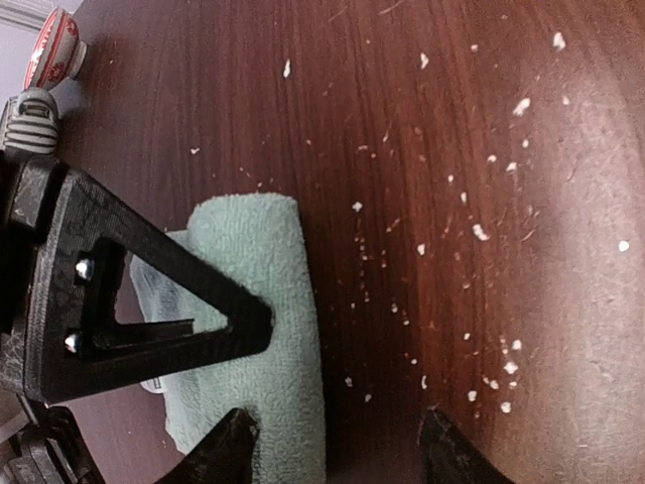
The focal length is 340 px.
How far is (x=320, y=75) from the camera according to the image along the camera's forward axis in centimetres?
13.3

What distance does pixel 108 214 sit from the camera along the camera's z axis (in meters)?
0.075

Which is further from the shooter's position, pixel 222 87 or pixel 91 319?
pixel 222 87

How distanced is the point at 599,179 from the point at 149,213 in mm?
227

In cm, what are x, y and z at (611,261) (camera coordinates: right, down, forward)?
(9.0, 0.3, 8.4)

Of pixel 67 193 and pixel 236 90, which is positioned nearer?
pixel 67 193

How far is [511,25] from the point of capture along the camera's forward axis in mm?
95

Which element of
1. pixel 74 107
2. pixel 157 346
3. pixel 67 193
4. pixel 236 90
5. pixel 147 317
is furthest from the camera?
pixel 74 107

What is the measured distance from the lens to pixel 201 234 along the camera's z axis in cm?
11.2

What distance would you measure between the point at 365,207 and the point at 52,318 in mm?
108

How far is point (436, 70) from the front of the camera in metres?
0.110

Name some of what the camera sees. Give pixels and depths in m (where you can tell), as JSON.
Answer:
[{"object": "mint green towel", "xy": [290, 323], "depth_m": 0.114}, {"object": "red-and-white bowl", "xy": [55, 45]}]

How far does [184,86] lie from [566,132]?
0.200 meters

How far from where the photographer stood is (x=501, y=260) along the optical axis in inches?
4.01

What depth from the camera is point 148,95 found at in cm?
19.9

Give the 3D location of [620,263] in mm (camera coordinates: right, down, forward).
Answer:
(93, 4, 82)

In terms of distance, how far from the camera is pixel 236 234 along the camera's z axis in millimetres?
112

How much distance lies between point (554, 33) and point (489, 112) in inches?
1.73
